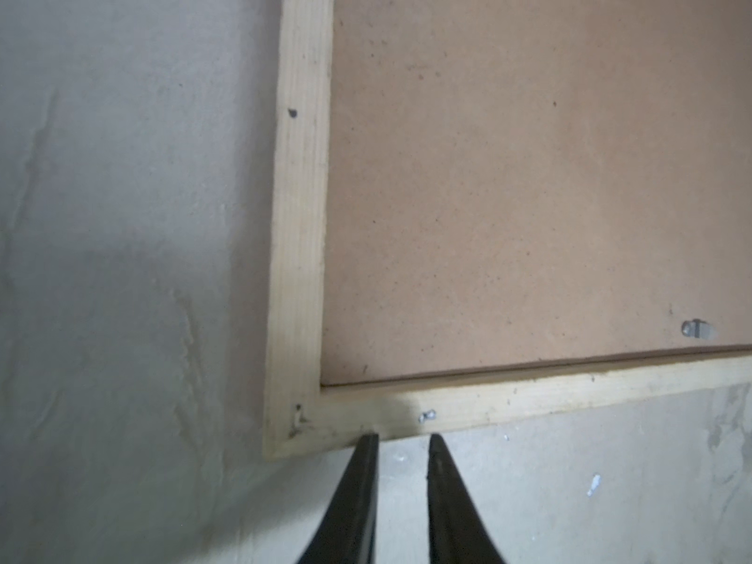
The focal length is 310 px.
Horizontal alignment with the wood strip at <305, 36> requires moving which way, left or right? left
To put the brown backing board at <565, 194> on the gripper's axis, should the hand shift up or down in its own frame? up
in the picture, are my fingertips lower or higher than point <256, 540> Higher.
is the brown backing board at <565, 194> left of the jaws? No.
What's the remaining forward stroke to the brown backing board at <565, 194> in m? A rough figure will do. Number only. 0.08
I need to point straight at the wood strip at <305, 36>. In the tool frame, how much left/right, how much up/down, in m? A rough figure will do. 0.03 left and 0.10 up
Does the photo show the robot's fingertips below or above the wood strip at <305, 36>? Below.
